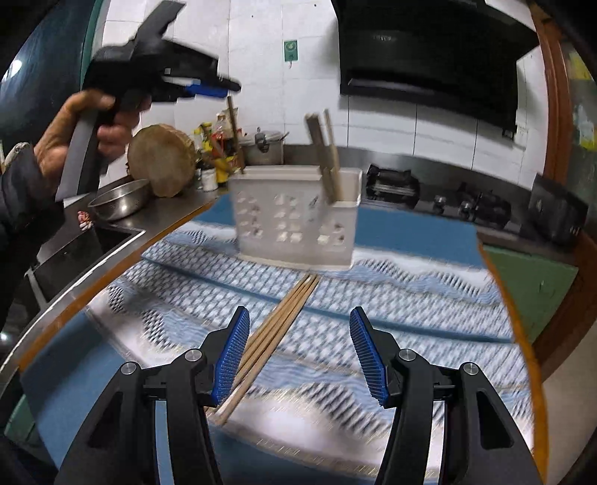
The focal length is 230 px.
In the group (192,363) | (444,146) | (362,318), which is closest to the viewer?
(192,363)

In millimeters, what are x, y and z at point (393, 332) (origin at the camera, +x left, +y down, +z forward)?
(-115, 94, 248)

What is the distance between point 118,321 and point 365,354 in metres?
0.347

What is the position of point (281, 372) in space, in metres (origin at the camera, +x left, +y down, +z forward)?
(0.016, 0.122, 0.215)

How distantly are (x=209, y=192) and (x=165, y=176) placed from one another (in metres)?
0.197

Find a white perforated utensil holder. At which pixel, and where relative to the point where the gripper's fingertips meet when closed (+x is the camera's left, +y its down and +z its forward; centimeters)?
(294, 220), offset (0.5, -8.4, 19.2)

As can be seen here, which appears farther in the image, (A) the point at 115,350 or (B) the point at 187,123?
(B) the point at 187,123

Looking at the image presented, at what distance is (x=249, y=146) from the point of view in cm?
91.9

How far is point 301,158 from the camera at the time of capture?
1.107 meters

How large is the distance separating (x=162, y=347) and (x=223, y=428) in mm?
130

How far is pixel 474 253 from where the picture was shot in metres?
0.372

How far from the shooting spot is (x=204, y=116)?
905mm

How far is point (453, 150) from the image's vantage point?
2.756ft

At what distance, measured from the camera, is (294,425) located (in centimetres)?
16.5

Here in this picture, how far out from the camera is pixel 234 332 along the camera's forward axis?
0.096 metres

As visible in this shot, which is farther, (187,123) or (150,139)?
(187,123)

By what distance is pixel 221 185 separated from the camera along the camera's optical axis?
86.5cm

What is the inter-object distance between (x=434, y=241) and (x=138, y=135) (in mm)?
1053
